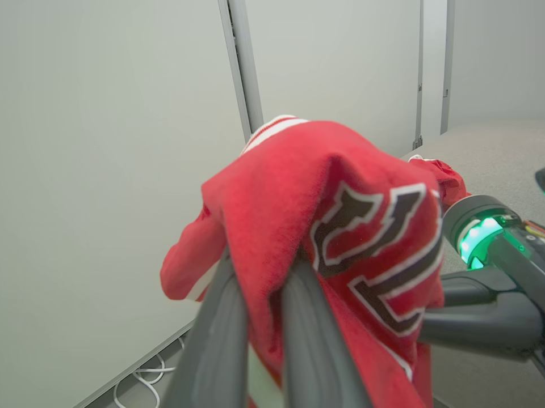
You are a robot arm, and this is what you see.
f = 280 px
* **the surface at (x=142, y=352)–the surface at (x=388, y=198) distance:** 80 centimeters
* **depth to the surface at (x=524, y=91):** 106 centimeters
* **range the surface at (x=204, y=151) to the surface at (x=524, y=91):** 128 centimeters
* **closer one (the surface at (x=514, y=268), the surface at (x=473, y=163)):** The surface at (x=514, y=268)
